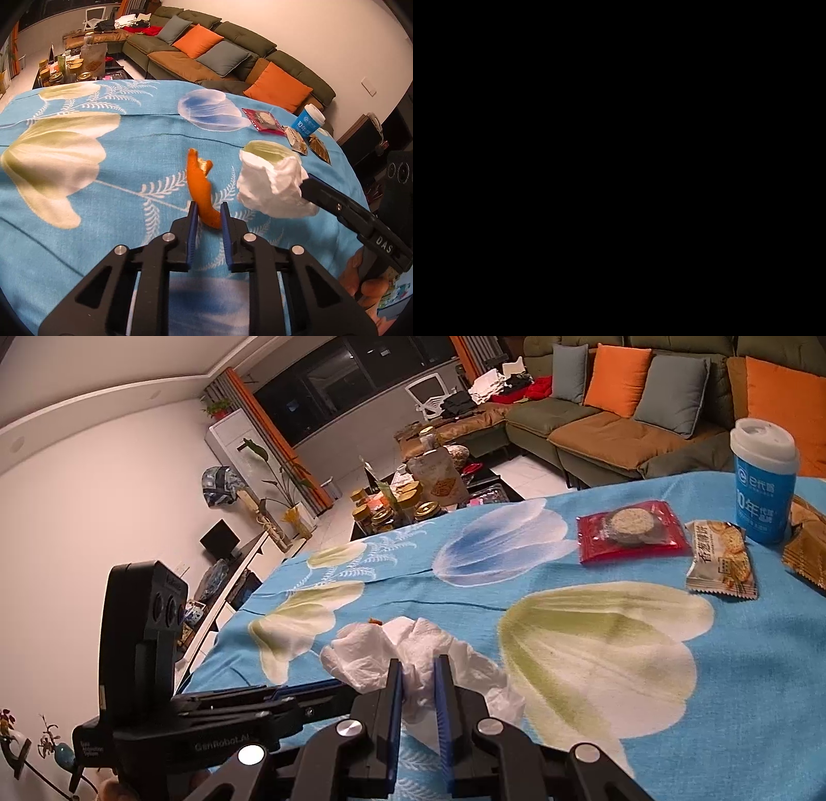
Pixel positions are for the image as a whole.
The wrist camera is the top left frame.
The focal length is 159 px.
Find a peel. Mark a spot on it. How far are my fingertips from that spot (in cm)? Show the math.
Where the fingertips would meet: at (208, 208), depth ~ 13.1 cm
Peel: at (202, 189), depth ~ 12.8 cm
Forward = object depth - fingertip depth = 12.8 - 13.1 = -0.3 cm
Right of the fingertips ~ -0.5 cm
Down from the fingertips ~ -1.7 cm
Distance = sqrt(forward**2 + right**2 + down**2) = sqrt((-0.3)**2 + (-0.5)**2 + (-1.7)**2) = 1.8 cm
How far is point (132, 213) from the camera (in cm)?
11.4
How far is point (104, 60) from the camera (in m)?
0.618
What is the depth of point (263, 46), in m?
1.122
